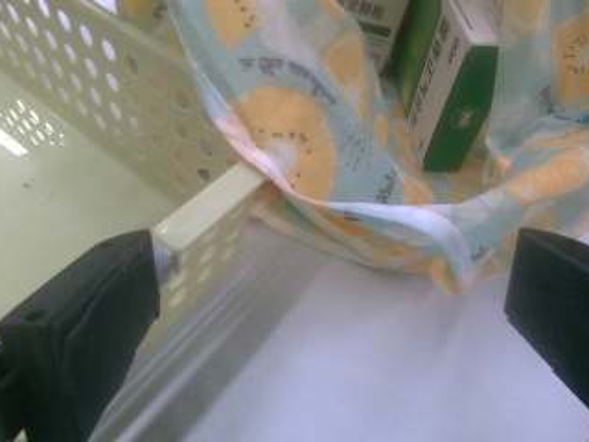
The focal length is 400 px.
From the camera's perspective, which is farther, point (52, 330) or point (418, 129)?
point (418, 129)

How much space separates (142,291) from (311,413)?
0.113m

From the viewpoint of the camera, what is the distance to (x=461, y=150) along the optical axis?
0.260 m

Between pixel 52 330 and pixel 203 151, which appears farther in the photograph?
pixel 203 151

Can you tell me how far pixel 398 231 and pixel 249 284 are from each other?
91mm

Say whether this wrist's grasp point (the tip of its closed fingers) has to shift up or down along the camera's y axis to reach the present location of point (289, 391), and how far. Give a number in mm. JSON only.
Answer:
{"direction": "down", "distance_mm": 64}

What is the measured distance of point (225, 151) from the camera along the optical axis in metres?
0.165

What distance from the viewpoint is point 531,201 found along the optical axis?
0.139m

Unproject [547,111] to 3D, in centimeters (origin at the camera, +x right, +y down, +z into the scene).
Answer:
(12.9, -5.6, 20.2)

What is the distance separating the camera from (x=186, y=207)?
11.1 cm

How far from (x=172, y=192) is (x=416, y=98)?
184mm

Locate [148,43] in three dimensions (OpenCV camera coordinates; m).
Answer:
(-0.059, -0.071, 0.160)

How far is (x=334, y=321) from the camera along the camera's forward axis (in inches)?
7.57

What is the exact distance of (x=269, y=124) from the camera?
12.9 centimetres

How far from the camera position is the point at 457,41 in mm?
218

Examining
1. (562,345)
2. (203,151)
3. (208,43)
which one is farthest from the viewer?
(203,151)

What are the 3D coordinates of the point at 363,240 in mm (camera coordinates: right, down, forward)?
(24, 7, 142)

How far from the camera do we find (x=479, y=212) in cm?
13.0

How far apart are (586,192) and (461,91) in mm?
98

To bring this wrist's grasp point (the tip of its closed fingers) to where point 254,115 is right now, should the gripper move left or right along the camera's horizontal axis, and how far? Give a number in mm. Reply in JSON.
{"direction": "left", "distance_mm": 22}

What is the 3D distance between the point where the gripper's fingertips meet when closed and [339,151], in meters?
0.046

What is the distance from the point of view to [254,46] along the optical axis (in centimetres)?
12.6

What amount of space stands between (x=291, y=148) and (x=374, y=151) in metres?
0.038

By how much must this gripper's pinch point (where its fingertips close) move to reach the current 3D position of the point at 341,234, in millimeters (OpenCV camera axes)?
(7, -3, 28)

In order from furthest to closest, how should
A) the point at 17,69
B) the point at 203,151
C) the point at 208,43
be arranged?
the point at 17,69 → the point at 203,151 → the point at 208,43

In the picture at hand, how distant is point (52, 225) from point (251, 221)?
9.7 cm
